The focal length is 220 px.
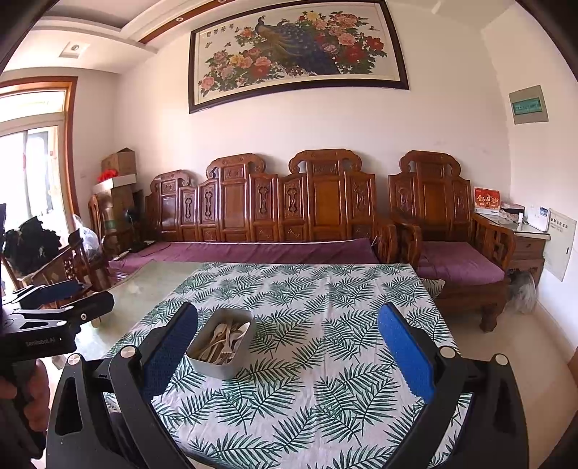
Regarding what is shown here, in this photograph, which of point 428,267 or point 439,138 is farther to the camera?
point 439,138

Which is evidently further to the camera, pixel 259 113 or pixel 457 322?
pixel 259 113

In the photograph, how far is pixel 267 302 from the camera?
0.706 metres

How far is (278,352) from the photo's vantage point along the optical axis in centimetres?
49.1

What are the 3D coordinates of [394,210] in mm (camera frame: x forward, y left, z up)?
(1432, -736, 176)

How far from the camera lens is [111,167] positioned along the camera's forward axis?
1698 millimetres

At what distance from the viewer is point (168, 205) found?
1.860 m

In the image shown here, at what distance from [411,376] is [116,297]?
42.14 inches

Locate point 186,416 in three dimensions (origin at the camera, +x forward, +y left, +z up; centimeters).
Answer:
(29.6, 20.5, -36.1)

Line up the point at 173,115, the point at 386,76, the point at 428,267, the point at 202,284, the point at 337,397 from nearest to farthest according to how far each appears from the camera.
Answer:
the point at 337,397
the point at 202,284
the point at 428,267
the point at 386,76
the point at 173,115

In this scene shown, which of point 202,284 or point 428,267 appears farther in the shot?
point 428,267

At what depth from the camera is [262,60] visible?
137.5 cm

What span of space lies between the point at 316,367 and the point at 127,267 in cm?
156.4

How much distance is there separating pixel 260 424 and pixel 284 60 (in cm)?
200.5

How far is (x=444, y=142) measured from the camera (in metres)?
1.277

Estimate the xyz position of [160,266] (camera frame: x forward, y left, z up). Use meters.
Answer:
(1.050, 0.692, -0.164)

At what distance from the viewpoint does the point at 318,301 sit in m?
0.691

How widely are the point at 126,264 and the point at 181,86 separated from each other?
1653 mm

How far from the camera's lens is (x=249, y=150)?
1.643 m

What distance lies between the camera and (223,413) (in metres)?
0.316

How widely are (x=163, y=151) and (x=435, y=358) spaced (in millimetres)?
2310

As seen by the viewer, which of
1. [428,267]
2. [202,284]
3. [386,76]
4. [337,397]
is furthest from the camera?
[386,76]

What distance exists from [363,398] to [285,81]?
1846 millimetres
